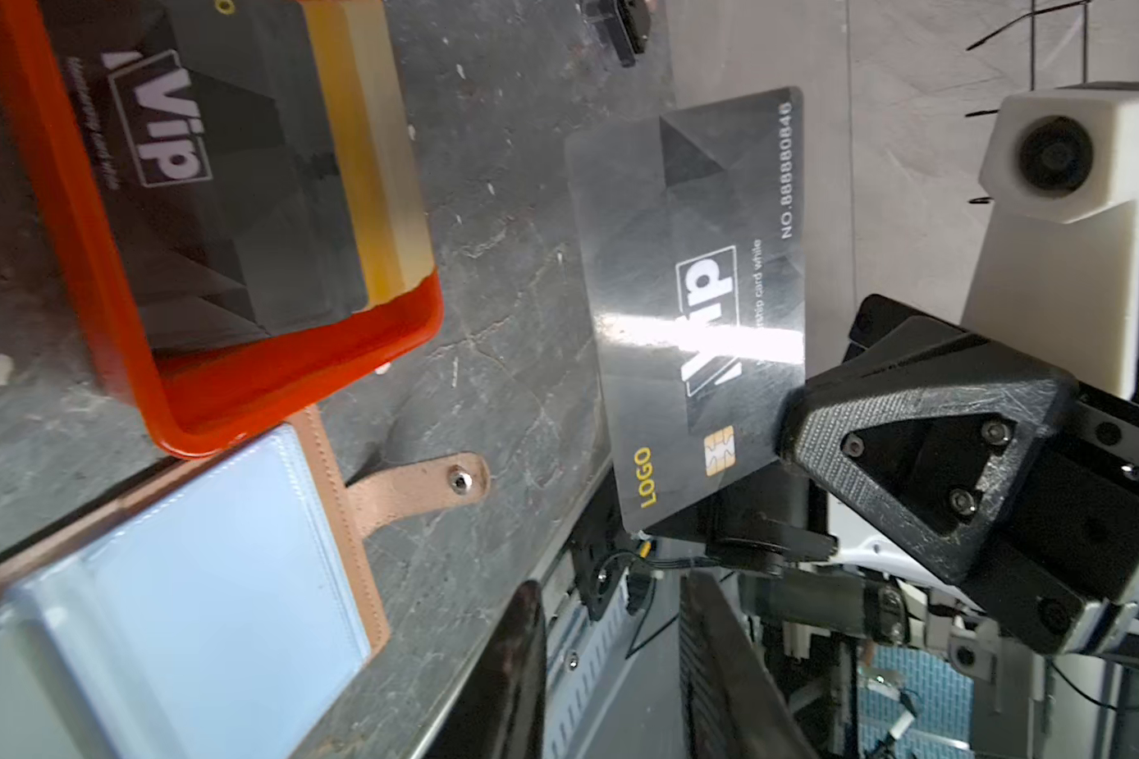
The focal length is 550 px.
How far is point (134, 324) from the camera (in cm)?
11.8
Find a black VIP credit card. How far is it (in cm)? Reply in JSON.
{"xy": [688, 180], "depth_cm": 10.7}
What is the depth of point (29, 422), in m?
0.132
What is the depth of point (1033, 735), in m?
0.567
